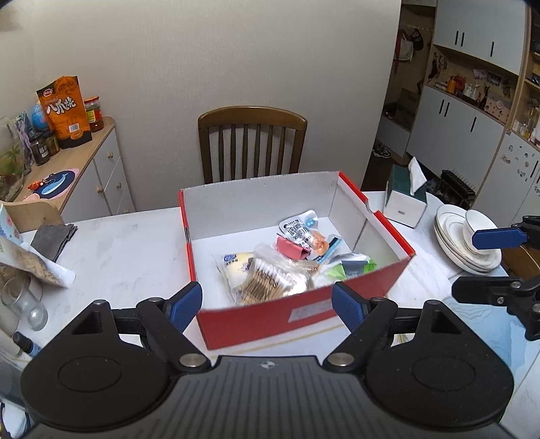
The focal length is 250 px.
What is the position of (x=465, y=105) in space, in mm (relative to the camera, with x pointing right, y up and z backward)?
(1735, 1044, -1501)

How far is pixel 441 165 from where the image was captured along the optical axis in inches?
76.54

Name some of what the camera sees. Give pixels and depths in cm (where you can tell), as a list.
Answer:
- drinking glass [23,304]
- white table [128,249]: 40.3 cm
- red cardboard box [296,317]: 28.9 cm
- pink binder clip [292,248]: 40.2 cm
- wrapped bun [236,267]: 34.5 cm
- leaning snack bag [30,263]

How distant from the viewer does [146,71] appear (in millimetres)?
767

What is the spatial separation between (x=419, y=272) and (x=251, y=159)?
91.4 cm

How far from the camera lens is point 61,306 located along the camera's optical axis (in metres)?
0.295

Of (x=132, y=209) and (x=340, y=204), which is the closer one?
(x=340, y=204)

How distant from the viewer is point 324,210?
19.21 inches

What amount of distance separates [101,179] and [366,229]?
2.637 feet

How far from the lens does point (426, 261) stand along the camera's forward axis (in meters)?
0.428

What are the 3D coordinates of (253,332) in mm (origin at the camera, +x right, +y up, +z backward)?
(-16, -126, -280)

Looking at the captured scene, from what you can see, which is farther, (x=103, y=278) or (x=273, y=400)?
(x=103, y=278)

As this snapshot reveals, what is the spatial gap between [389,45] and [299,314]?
50.80 inches

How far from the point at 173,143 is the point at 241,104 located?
33.7cm

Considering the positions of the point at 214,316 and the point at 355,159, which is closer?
the point at 214,316

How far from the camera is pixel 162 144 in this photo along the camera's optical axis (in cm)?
99.6

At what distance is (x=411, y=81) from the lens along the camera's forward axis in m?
2.111

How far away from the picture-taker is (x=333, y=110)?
1.100 meters
